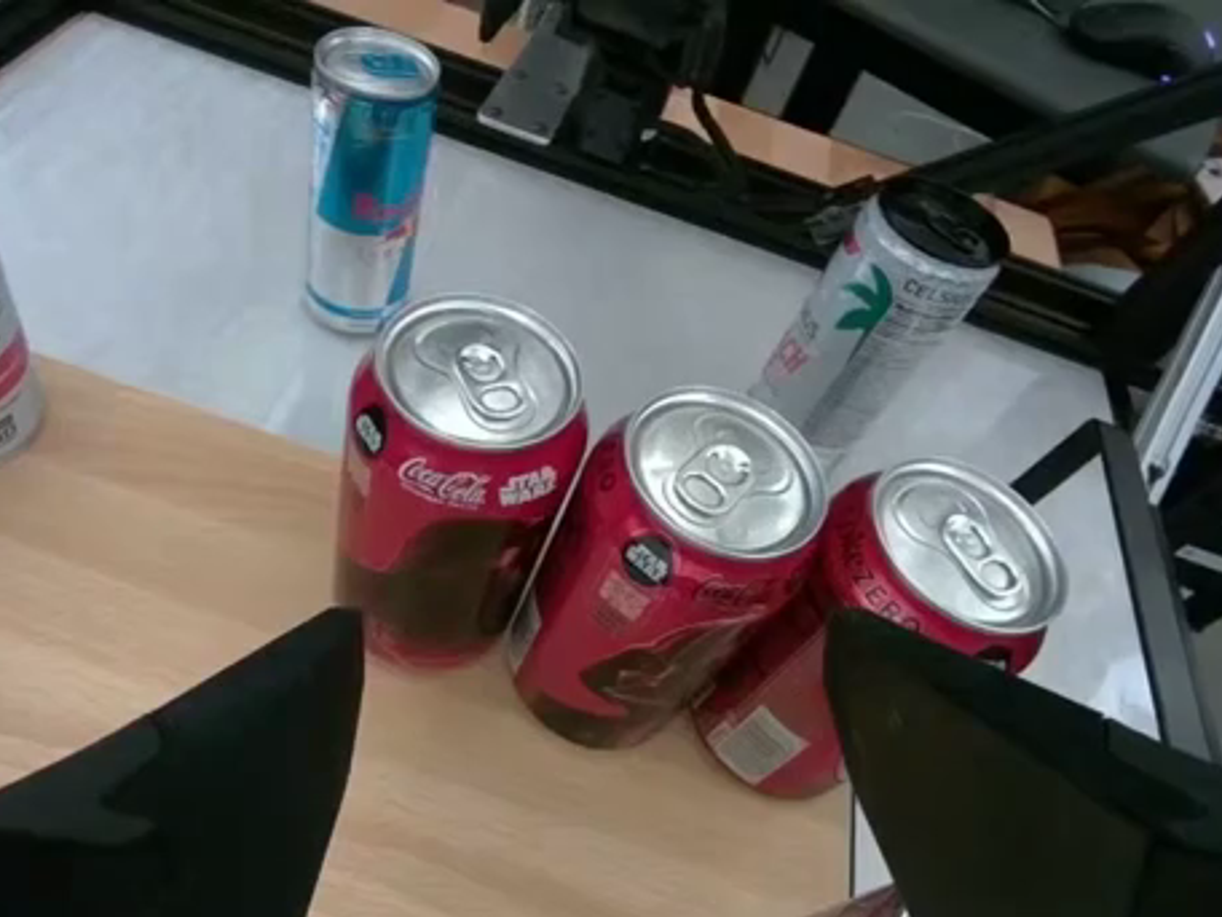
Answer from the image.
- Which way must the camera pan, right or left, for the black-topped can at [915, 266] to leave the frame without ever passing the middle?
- left
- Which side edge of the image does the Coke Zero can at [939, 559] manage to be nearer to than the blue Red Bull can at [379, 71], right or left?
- right
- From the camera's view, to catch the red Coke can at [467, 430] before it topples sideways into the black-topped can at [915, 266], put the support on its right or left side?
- right
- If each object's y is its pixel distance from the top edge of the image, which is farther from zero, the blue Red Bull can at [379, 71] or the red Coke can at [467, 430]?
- the red Coke can
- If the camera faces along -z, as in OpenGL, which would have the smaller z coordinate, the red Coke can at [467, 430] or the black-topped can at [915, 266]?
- the black-topped can
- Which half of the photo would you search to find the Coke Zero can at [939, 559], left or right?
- right
